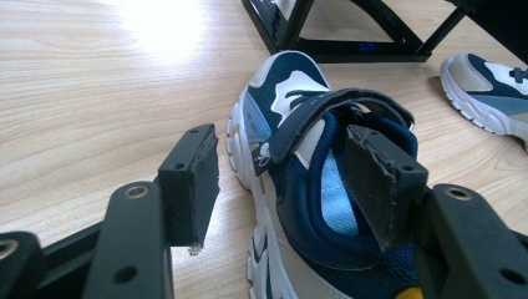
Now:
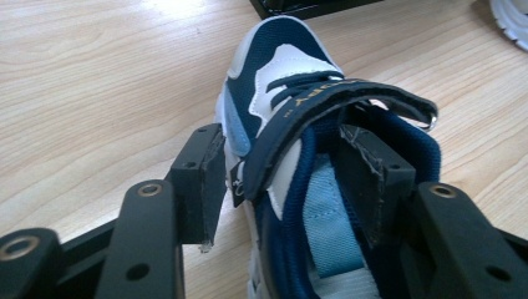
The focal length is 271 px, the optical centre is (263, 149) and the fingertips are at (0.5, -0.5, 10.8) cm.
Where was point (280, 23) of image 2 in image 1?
[295, 55]
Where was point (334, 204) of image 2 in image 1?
[336, 184]
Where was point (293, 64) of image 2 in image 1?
[304, 85]
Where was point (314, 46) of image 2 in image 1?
[319, 77]
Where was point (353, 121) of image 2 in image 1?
[357, 124]
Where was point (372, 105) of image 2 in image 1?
[368, 111]
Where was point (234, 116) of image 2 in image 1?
[257, 112]
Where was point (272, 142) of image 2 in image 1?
[301, 118]
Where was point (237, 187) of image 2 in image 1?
[260, 161]
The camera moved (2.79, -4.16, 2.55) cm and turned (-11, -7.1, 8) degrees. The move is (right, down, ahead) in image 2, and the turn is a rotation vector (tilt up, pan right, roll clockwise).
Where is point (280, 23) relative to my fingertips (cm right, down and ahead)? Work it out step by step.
Same point in image 1: (295, 55)
Lens distortion: small
With the camera's turn undone = (295, 55) rotated by (11, 7.1, -8) degrees = (315, -18)
Parallax in y = -18 - 23 = -41 px
Pixels from centre = -18 - 149 = -167 px
Depth = (focal length * move down - pixels from centre * move ahead) / parallax = (271 * (-4.16) - (-167) * 2.55) / (-41) = (-1127.36 - (-425.85)) / (-41) = -701.51 / (-41) = 17.1 cm
Right of the camera = (x - centre x) * depth / focal length = (280 - 263) * 17.1 / 271 = 1.1 cm
Down from the camera = (y - centre y) * depth / focal length = (23 - 149) * 17.1 / 271 = -8.0 cm
From the fingertips = (right, down, depth) - fingertips = (1.1, -8.0, 17.1) - (0.5, -0.5, 10.8) = (0.6, -7.5, 6.3) cm
Is that point where the fingertips would close? no
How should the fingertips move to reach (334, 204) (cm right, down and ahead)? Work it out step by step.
Same point in image 1: (336, 184)
Lens distortion: small
With the camera's turn undone = (336, 184) rotated by (11, 7.1, -8) degrees = (374, 119)
Parallax in y = 119 - 204 = -85 px
Pixels from centre = 119 - 149 = -30 px
Depth = (focal length * move down - pixels from centre * move ahead) / parallax = (271 * (-4.16) - (-30) * 2.55) / (-85) = (-1127.36 - (-76.5)) / (-85) = -1050.86 / (-85) = 12.4 cm
Right of the camera = (x - centre x) * depth / focal length = (334 - 263) * 12.4 / 271 = 3.2 cm
Down from the camera = (y - centre y) * depth / focal length = (204 - 149) * 12.4 / 271 = 2.5 cm
From the fingertips = (right, down, depth) - fingertips = (3.2, 2.5, 12.4) - (0.5, -0.5, 10.8) = (2.7, 3.0, 1.6) cm
Is that point where the fingertips would close? no
